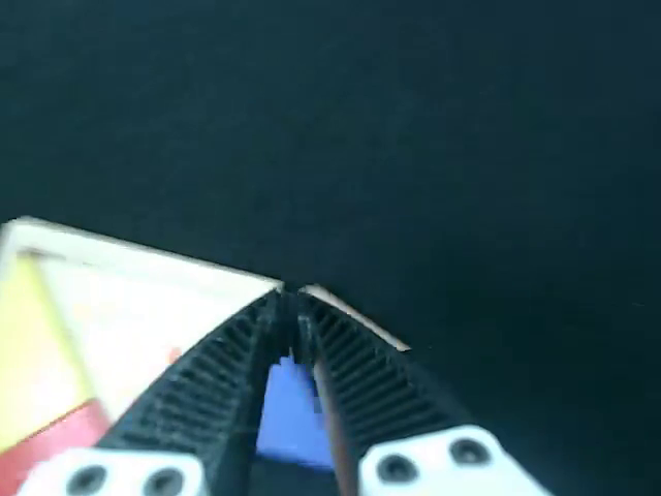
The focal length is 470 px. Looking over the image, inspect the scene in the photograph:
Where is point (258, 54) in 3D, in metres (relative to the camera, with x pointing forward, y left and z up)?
(0.230, 0.032, 0.091)

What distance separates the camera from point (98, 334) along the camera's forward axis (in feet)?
0.675

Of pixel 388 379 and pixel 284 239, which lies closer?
pixel 388 379

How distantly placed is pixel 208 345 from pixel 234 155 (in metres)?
0.132

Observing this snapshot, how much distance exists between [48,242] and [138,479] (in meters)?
0.175

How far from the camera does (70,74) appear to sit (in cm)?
23.1

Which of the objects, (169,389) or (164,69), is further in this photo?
(164,69)

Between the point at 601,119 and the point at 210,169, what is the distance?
183 millimetres

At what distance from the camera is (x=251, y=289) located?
8.00 inches

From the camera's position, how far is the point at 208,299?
205 millimetres

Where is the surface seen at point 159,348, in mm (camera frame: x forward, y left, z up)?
(202, 71, -46)

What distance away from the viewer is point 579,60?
0.734ft

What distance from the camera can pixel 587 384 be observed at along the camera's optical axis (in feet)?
0.646

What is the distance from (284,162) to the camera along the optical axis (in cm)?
21.9

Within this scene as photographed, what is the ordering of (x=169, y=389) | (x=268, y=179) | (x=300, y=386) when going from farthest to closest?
(x=268, y=179)
(x=300, y=386)
(x=169, y=389)

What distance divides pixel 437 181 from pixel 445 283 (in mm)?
47

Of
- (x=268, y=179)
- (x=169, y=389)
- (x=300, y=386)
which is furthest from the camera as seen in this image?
(x=268, y=179)

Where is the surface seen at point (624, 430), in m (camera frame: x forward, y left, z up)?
(0.193, -0.123, -0.078)

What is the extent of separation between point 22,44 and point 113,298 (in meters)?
0.139

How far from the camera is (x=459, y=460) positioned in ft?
0.259

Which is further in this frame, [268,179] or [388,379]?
[268,179]

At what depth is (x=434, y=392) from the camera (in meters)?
0.093

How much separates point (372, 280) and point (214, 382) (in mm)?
121
